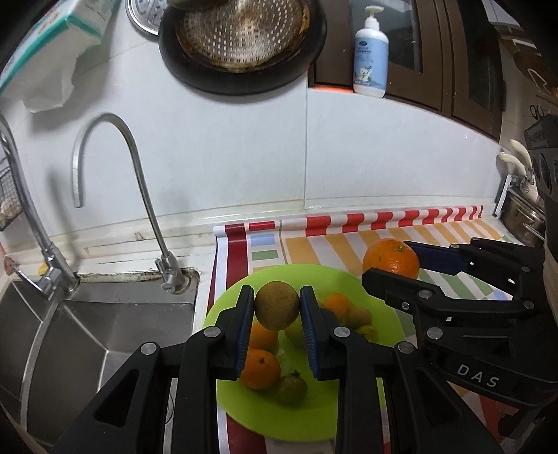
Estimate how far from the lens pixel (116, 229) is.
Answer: Around 12.9 inches.
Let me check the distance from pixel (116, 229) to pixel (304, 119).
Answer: Around 15.2 inches.
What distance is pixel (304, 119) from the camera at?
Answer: Around 11.1 inches.
